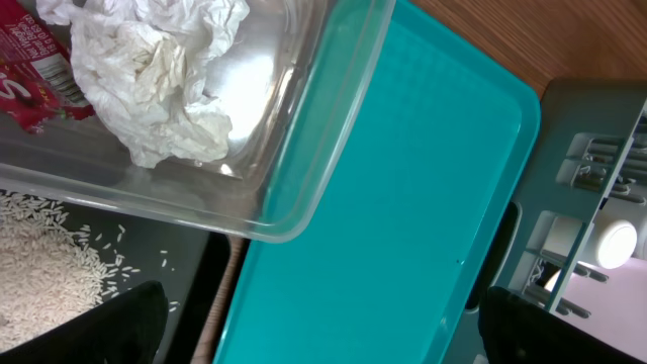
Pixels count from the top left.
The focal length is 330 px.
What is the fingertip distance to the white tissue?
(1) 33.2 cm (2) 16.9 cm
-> 2
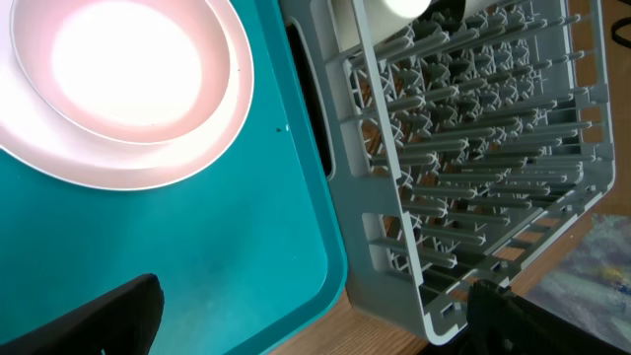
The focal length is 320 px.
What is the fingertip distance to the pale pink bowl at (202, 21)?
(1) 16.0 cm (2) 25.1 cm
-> 2
